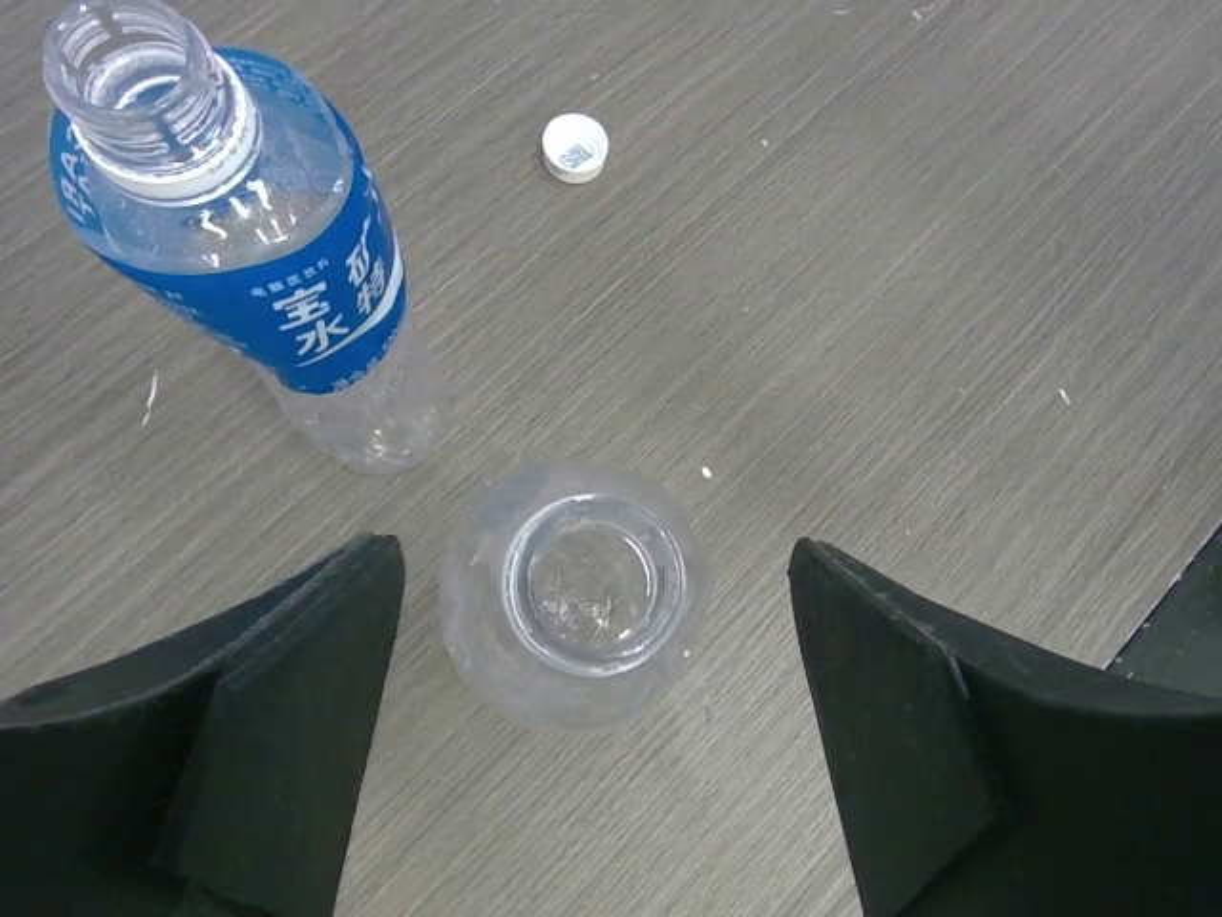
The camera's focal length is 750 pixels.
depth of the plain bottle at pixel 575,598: 31.8 cm
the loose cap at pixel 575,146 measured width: 3.2 cm
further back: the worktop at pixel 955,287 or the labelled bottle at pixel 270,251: The worktop
